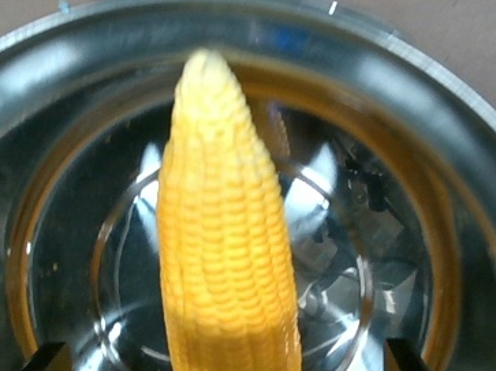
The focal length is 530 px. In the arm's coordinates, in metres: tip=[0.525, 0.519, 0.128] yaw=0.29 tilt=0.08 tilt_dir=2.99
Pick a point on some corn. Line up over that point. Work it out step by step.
Corn: at (230, 306)
Spot straight below the gripper: (235, 334)
Gap right in the image ≈ -0.001 m
Gap up in the image ≈ 0.010 m
Image right, in the arm's axes = (cos(yaw), sin(yaw)) = (cos(0.29), sin(0.29)) = (0.958, 0.286)
Image up, in the arm's axes = (-sin(yaw), cos(yaw)) = (-0.286, 0.958)
Move = gap right · image right + gap up · image up = -0.001 · (0.958, 0.286) + 0.010 · (-0.286, 0.958) = (-0.004, 0.009) m
New position = tip + move = (0.525, 0.519) + (-0.004, 0.009) = (0.521, 0.528) m
Length of the move = √((-0.004)² + 0.009²) = 0.010 m
Lined up before moving (within 0.02 m)? 0.010 < 0.02, so yes
